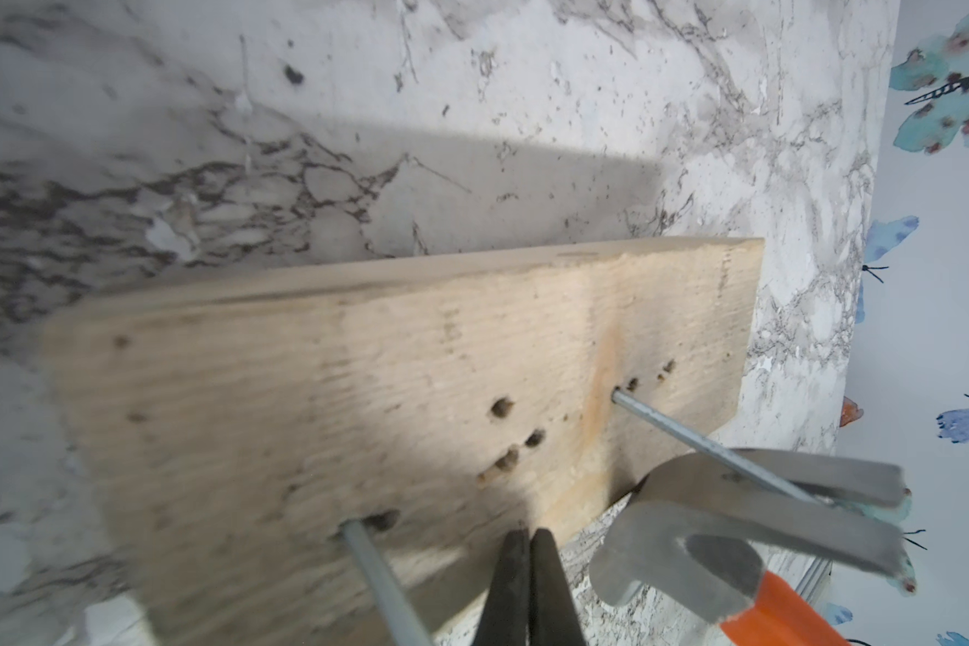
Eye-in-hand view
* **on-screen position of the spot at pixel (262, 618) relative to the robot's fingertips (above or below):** below
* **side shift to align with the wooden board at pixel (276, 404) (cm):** left by 3
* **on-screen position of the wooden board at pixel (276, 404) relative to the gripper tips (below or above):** above
